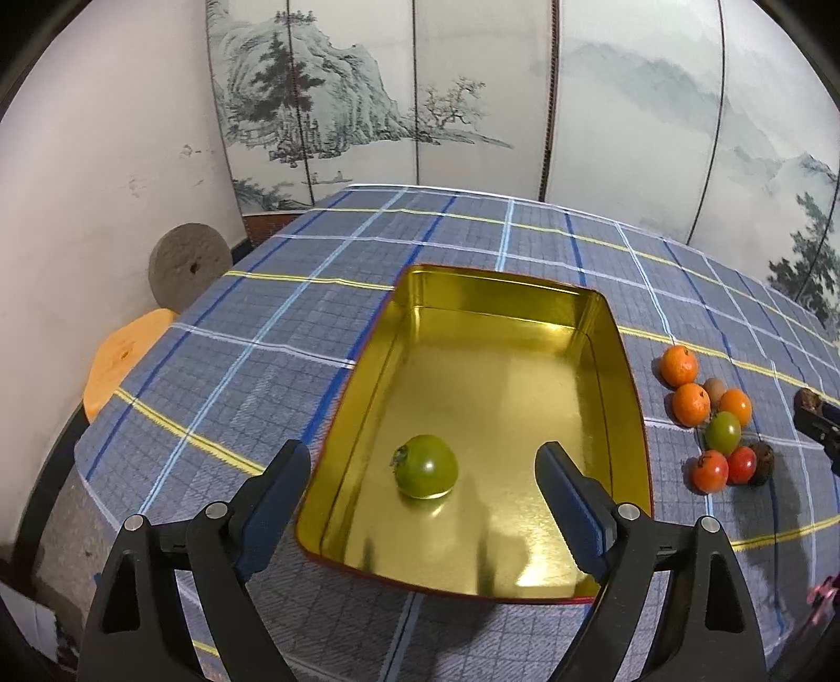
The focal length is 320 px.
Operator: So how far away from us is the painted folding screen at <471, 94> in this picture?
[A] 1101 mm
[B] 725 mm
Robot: B
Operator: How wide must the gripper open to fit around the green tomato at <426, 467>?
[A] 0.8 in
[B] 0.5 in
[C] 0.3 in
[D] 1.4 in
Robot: D
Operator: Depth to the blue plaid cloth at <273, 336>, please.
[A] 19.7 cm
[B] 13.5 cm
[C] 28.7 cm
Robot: C
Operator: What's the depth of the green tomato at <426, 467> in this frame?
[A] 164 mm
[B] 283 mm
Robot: A
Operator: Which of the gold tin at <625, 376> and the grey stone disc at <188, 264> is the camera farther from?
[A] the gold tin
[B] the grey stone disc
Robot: B
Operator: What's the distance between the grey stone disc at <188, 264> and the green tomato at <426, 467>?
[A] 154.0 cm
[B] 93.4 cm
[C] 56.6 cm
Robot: A
